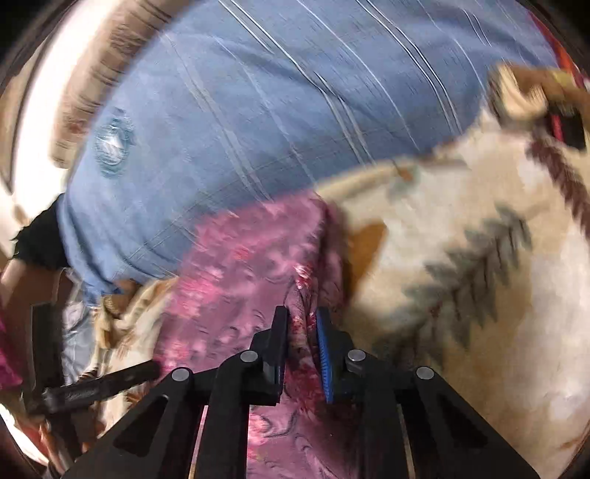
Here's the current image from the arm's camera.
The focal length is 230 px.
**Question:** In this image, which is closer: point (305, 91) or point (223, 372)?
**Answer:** Point (223, 372).

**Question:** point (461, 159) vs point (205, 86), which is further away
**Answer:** Point (205, 86).

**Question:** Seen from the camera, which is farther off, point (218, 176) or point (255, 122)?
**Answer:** Point (218, 176).

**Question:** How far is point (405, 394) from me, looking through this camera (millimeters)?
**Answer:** 61 millimetres.

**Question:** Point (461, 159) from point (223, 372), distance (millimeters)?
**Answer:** 279 millimetres.

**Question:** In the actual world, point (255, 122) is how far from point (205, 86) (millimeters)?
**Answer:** 106 millimetres.

